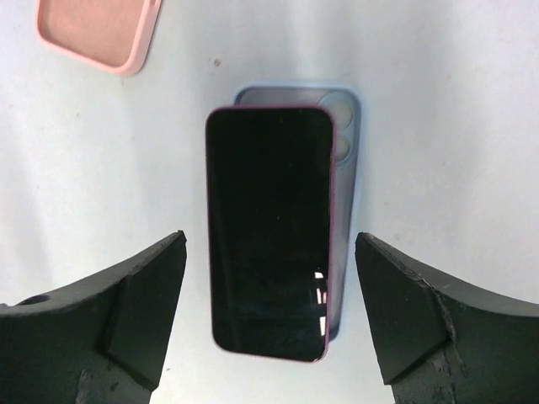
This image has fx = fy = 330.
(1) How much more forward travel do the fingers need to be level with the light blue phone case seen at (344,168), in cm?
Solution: About 5.1cm
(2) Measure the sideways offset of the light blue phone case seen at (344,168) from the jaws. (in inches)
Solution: 1.6in to the right
